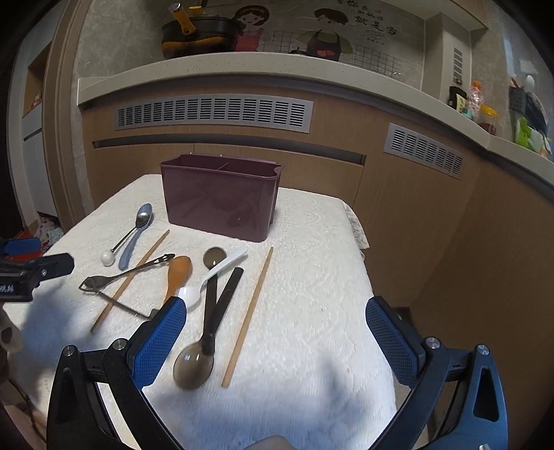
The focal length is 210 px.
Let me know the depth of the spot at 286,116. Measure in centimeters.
44.3 cm
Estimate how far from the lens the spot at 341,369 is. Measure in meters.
0.168 m
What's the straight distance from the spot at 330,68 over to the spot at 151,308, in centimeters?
53.4 cm
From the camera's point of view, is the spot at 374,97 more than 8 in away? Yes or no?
Yes
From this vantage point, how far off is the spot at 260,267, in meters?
0.281 m
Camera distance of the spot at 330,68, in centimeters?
34.8 cm
